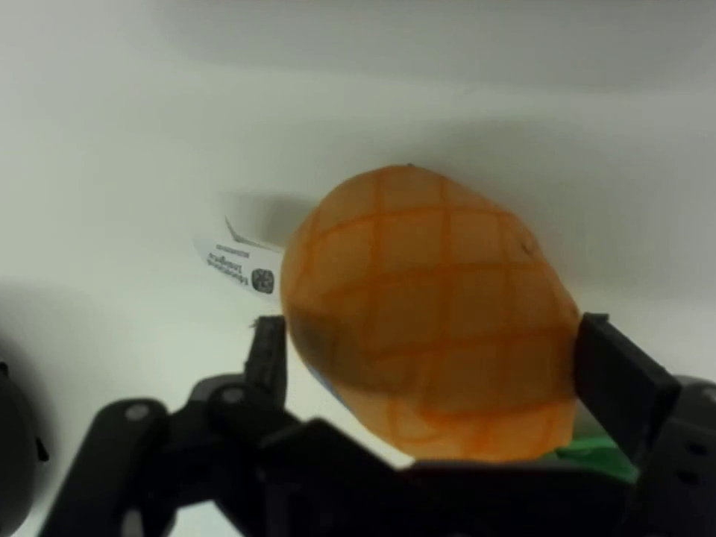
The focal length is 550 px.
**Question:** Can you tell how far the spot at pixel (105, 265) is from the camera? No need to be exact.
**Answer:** approximately 11 in

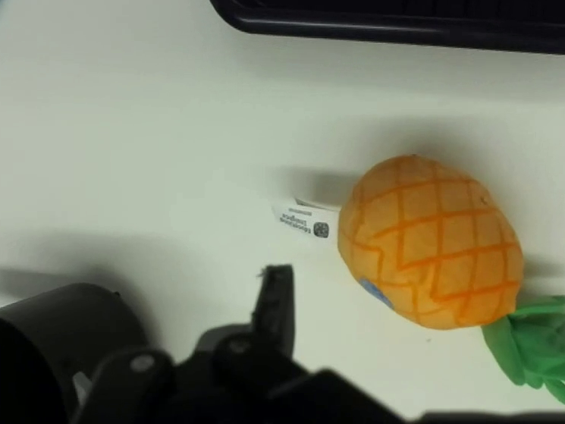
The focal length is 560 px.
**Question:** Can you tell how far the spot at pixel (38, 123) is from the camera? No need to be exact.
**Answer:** approximately 17 in

